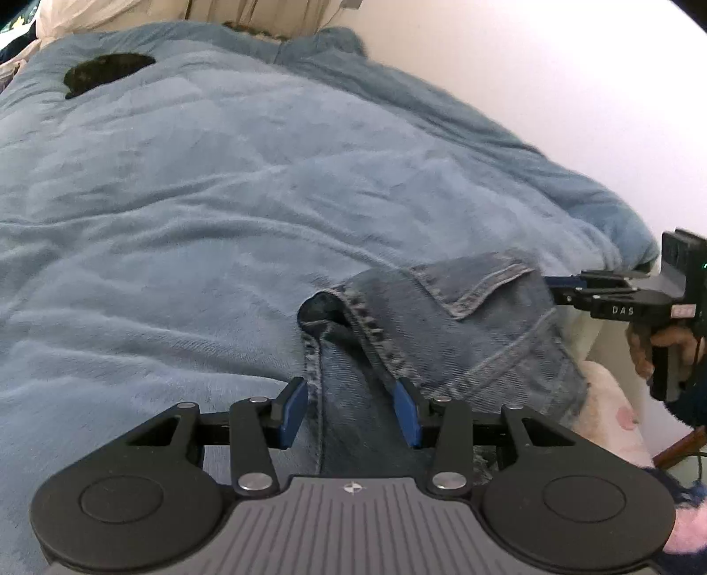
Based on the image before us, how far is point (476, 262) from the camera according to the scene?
0.258 meters

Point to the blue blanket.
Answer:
(221, 185)

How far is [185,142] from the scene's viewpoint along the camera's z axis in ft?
1.149

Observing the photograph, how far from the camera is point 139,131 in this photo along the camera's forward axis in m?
0.353

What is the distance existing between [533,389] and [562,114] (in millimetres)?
1072

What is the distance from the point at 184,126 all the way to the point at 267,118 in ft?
0.416

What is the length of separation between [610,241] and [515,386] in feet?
1.845

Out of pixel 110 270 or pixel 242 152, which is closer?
pixel 110 270

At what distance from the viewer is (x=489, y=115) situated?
986 millimetres

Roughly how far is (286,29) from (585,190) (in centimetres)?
177.1

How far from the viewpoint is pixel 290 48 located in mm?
1197

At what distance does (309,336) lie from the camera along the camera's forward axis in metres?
0.206

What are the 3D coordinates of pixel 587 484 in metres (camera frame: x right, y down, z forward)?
(0.050, 0.038, 0.050)

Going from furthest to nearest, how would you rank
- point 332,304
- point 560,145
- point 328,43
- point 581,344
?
point 328,43 → point 560,145 → point 581,344 → point 332,304

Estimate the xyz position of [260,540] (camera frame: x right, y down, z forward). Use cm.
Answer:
(-1.6, 4.0, 4.5)

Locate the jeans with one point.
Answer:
[468,336]

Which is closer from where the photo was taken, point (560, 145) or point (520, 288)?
point (520, 288)

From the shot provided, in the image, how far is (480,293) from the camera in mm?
228

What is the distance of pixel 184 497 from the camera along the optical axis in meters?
0.051
